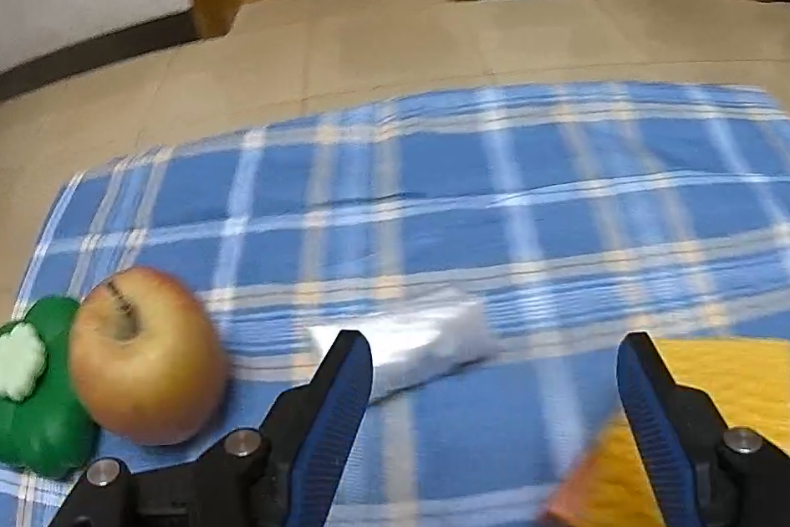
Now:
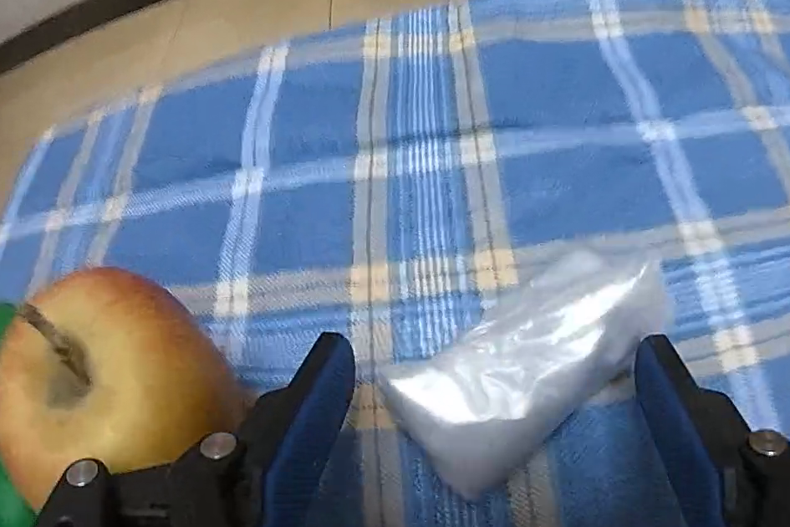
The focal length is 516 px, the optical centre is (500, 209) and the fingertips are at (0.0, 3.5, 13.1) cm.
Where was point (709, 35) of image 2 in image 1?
[574, 124]
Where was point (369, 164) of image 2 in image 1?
[315, 218]
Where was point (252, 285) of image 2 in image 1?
[233, 292]
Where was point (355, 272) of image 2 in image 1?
[299, 286]
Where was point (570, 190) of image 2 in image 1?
[445, 238]
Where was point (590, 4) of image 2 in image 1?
[482, 103]
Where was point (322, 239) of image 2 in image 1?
[280, 265]
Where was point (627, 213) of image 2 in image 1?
[482, 254]
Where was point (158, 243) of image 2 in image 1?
[169, 262]
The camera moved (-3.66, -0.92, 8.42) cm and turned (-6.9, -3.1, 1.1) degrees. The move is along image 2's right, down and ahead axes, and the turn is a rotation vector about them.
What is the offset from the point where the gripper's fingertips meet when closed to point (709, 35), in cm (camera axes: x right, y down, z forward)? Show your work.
Match in image 1: (574, 124)
Lens distortion: too large to triangulate
Estimated depth ≈ 21.6 cm
Right of the camera ≈ 9.7 cm
Down from the camera ≈ -8.1 cm
From the fingertips = (right, down, depth) - fingertips = (9.7, -8.1, 21.6) - (0.0, 3.5, 13.1) = (9.7, -11.6, 8.5) cm
Between the fingers? no
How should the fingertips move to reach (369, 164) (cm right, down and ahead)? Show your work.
Match in image 1: (315, 218)
Lens distortion: too large to triangulate
Estimated depth ≈ 17.5 cm
Right of the camera = (x - centre x) * depth / focal length = (369 - 500) * 17.5 / 516 = -4.4 cm
Down from the camera = (y - centre y) * depth / focal length = (164 - 209) * 17.5 / 516 = -1.5 cm
From the fingertips = (right, down, depth) - fingertips = (-4.4, -1.5, 17.5) - (0.0, 3.5, 13.1) = (-4.4, -5.0, 4.4) cm
Between the fingers? no
